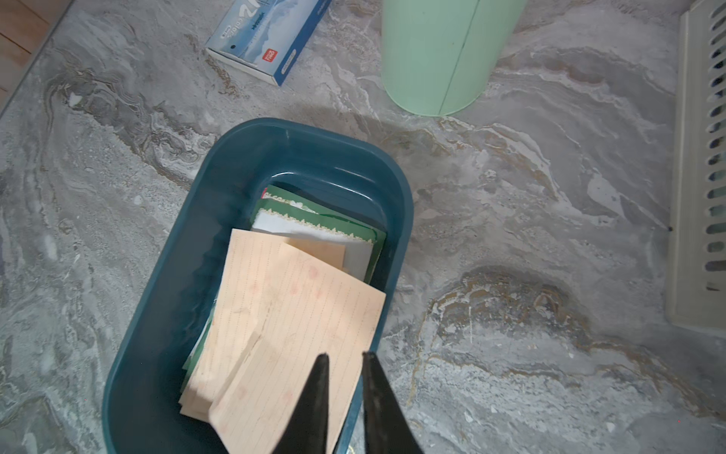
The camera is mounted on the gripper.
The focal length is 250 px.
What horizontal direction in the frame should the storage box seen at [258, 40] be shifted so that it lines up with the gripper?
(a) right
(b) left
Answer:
a
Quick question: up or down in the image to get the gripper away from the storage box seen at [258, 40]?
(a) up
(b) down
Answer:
b
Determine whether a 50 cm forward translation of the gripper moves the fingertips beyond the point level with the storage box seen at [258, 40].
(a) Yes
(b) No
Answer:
a
